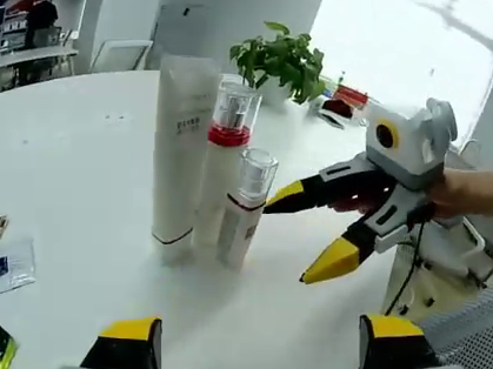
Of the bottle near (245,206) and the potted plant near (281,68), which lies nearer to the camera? The bottle
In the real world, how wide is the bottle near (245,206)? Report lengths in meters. 0.032 meters
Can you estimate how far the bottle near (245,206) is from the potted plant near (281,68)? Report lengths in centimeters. 75.9 centimeters
